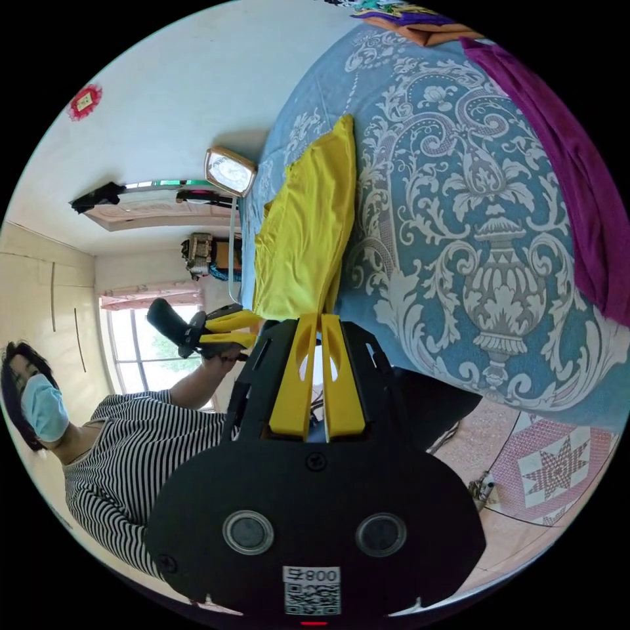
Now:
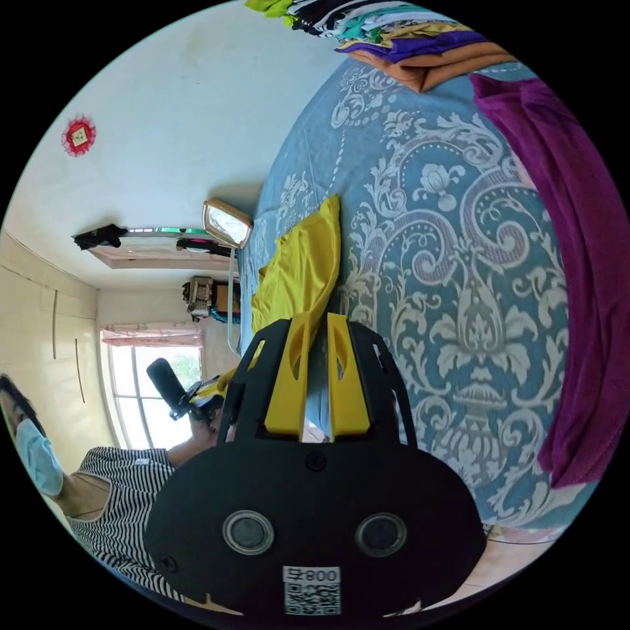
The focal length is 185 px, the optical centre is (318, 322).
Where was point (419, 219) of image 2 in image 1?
[424, 118]
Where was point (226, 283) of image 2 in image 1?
[226, 239]
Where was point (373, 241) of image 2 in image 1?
[385, 139]
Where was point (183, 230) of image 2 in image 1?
[183, 182]
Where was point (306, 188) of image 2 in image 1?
[318, 120]
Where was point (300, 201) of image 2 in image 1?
[312, 131]
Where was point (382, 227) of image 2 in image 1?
[393, 128]
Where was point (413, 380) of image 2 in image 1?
[433, 231]
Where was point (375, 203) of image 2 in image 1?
[386, 114]
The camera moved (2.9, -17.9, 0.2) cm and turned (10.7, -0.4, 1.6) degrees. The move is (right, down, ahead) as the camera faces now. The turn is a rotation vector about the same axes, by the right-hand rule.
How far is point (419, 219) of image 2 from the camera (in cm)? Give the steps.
In image 1: (424, 118)
Lens distortion: too large to triangulate
Estimated depth ≈ 23.3 cm
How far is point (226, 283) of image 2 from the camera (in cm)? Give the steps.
In image 1: (226, 239)
Lens distortion: too large to triangulate
Estimated depth ≈ 384.1 cm
